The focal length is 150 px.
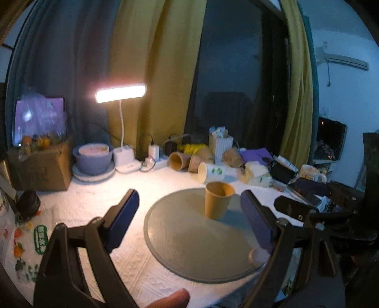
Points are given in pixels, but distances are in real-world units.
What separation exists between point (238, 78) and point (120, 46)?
842 millimetres

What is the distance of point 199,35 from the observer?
473 mm

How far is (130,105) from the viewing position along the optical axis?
49.9 centimetres

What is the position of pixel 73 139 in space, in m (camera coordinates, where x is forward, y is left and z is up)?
(0.441, 0.456, 0.058)

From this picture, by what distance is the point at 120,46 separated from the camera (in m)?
0.374

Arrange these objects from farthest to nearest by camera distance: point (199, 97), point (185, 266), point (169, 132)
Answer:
point (199, 97) > point (169, 132) > point (185, 266)

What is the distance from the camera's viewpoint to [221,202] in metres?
0.305

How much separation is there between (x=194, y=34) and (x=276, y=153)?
3.728 feet

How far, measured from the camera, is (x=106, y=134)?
513 millimetres

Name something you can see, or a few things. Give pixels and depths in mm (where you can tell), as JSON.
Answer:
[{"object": "brown paper cup", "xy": [218, 201], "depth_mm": 304}, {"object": "round glass disc", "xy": [190, 246]}]

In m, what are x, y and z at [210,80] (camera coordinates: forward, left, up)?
(0.760, -0.129, 0.420)

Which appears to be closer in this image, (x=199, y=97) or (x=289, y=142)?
(x=199, y=97)

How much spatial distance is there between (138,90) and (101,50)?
0.809ft

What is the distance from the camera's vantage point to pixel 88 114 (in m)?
0.460

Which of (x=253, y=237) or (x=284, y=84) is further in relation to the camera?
(x=284, y=84)

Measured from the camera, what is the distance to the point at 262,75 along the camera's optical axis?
3.677 feet

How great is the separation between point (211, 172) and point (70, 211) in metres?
0.452

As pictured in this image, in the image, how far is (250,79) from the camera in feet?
3.325
